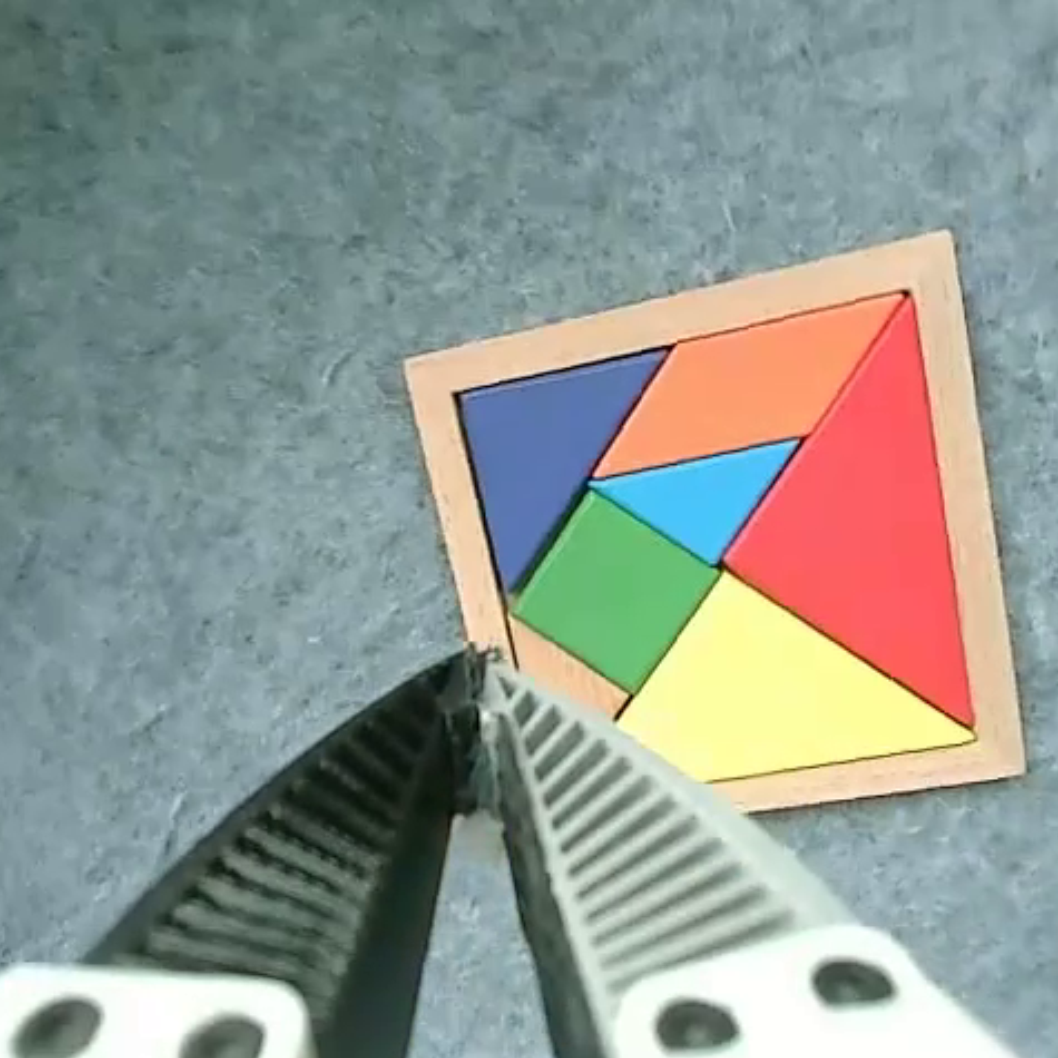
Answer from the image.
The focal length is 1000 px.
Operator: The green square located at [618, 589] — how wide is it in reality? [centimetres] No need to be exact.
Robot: 3 cm
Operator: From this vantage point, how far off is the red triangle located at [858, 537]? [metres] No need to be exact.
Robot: 0.22 m
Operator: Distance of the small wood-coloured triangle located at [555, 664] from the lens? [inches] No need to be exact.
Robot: 9 in
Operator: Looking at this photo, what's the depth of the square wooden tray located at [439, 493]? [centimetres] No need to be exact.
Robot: 23 cm
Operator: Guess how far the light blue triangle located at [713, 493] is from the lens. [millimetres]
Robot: 223 mm
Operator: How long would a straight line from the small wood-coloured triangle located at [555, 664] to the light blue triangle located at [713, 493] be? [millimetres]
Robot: 55 mm
